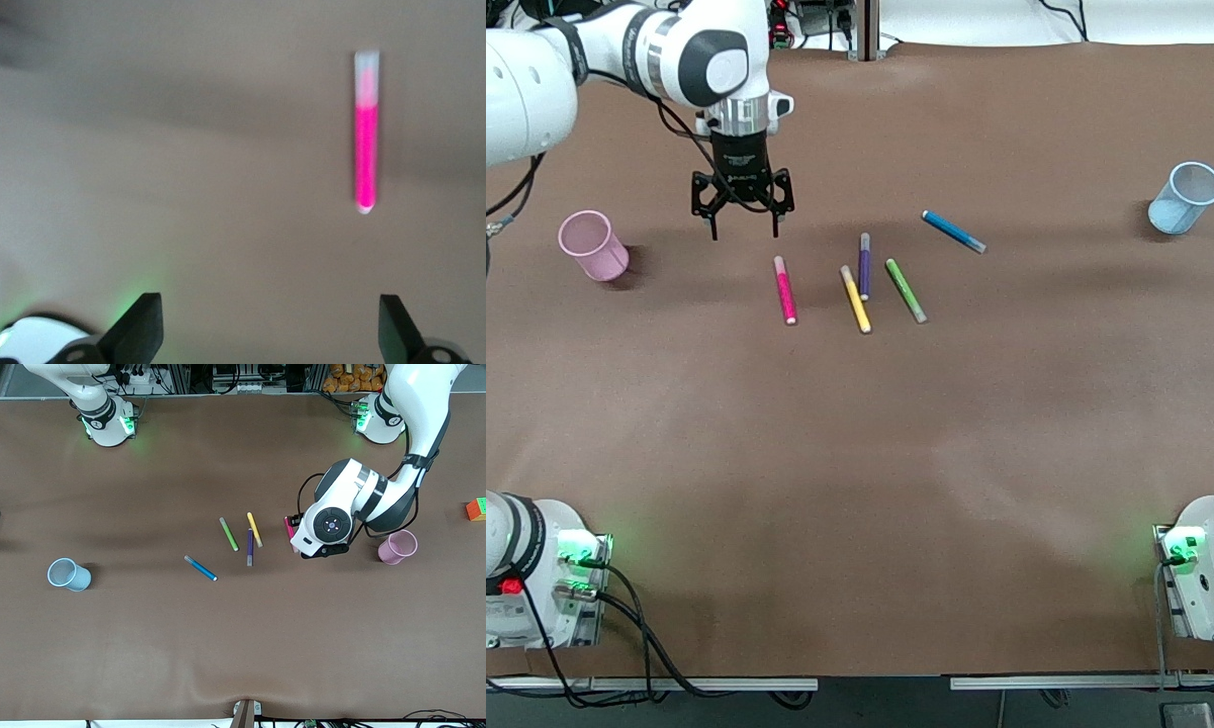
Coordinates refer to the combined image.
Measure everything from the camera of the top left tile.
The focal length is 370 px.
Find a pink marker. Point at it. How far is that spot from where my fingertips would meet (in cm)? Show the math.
Where the fingertips would meet: pixel (270, 317), depth ≈ 16.4 cm
Pink marker: pixel (364, 150), depth ≈ 27.7 cm
Forward = object depth − fingertip depth = 27.7 − 16.4 = 11.3 cm
Right of the fingertips ≈ 6.4 cm
Down from the fingertips ≈ -8.3 cm
Distance = √(forward² + right² + down²) = √(11.3² + 6.4² + (-8.3)²) = 15.4 cm
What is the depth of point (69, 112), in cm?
30.5
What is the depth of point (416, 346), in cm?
11.4
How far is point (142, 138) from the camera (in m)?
0.309
